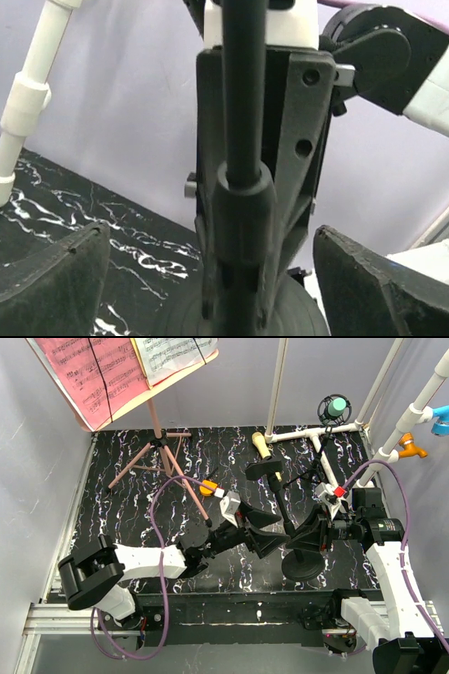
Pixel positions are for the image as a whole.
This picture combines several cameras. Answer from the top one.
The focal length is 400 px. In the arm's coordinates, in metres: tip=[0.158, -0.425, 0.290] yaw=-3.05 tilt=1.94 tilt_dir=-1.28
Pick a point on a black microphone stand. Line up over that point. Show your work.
Black microphone stand: pixel (243, 190)
Spot straight below the gripper: (209, 231)
Offset right in the picture ≈ 0.000 m
Offset up in the picture ≈ -0.008 m (measured parallel to the ground, though from here the point appears above the landing spot)
Picture right, in the arm's axes = (cos(yaw), sin(yaw)) = (cos(-3.05), sin(-3.05)) = (-0.996, -0.091)
Picture up, in the arm's axes = (-sin(yaw), cos(yaw)) = (0.091, -0.996)
Move = offset right × picture right + offset up × picture up = 0.000 × (-0.996, -0.091) + (-0.008) × (0.091, -0.996) = (-0.001, 0.008) m
New position = tip + move = (0.158, -0.425) + (-0.001, 0.008) = (0.157, -0.417) m
Distance to move = √((-0.001)² + 0.008²) = 0.008 m
Lined up to begin with (within 0.02 m)? 0.008 < 0.02, so yes
